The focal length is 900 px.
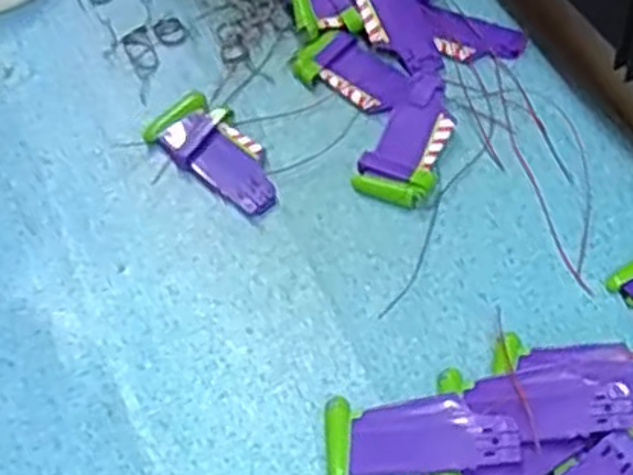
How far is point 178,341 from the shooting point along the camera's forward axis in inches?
18.57

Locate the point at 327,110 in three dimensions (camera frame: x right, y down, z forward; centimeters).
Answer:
(0.9, -7.6, 55.1)

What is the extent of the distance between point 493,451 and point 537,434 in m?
0.022

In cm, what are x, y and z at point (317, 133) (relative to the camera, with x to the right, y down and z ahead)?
(0.3, -6.1, 54.1)

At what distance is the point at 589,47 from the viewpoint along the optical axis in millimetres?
532

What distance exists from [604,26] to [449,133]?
10.9cm

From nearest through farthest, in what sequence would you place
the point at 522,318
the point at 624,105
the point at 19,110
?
the point at 522,318 → the point at 624,105 → the point at 19,110

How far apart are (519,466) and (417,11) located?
300 millimetres

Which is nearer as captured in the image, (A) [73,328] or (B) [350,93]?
(A) [73,328]

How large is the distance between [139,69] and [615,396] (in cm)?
35.6

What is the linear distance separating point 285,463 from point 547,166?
0.740ft

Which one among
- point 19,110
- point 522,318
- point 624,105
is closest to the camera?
point 522,318

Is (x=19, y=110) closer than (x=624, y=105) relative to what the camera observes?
No

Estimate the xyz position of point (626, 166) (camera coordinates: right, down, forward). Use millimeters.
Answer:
(181, -41, 509)

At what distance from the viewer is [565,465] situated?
15.61 inches

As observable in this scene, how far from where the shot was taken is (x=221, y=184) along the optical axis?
51.9cm

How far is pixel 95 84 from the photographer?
0.579 metres

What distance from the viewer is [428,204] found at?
50.3 cm

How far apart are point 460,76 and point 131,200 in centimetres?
20.9

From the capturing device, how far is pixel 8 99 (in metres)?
0.580

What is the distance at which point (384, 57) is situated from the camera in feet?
1.834

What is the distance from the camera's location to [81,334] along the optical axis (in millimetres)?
477
